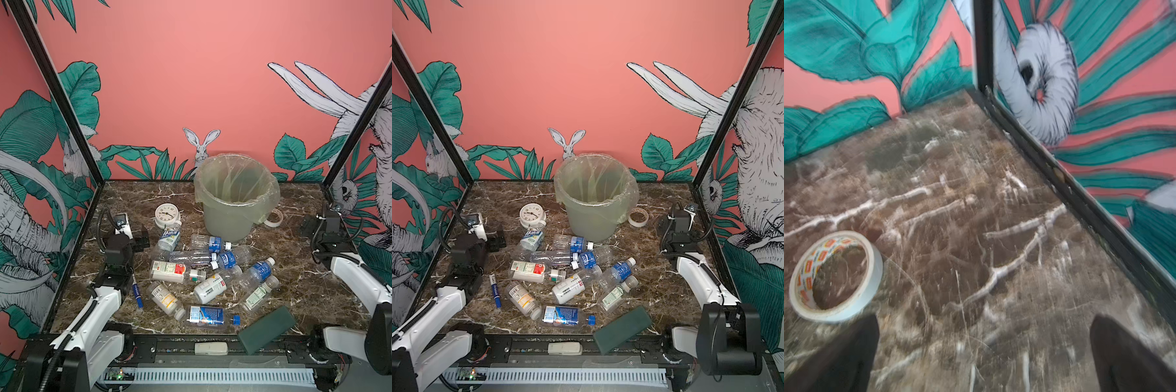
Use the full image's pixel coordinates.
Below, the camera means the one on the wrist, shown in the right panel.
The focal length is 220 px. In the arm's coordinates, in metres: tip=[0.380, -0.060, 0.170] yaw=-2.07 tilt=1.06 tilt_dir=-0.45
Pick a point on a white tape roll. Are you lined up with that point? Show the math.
White tape roll: pixel (834, 274)
Where the gripper would land, going straight down: (994, 346)
Offset right in the picture ≈ -0.190 m
Offset up in the picture ≈ 0.072 m
Picture right, in the arm's axes = (cos(yaw), sin(yaw)) = (cos(-2.07), sin(-2.07)) = (-0.479, -0.878)
Picture up, in the arm's axes = (-sin(yaw), cos(yaw)) = (0.878, -0.479)
Move = offset right × picture right + offset up × picture up = -0.190 × (-0.479, -0.878) + 0.072 × (0.878, -0.479) = (0.154, 0.132) m
New position = tip + move = (0.380, -0.060) + (0.154, 0.132) = (0.534, 0.072) m
Distance to move = √(0.154² + 0.132²) = 0.203 m
Lined up (within 0.02 m)? 0.203 ≥ 0.02, so no
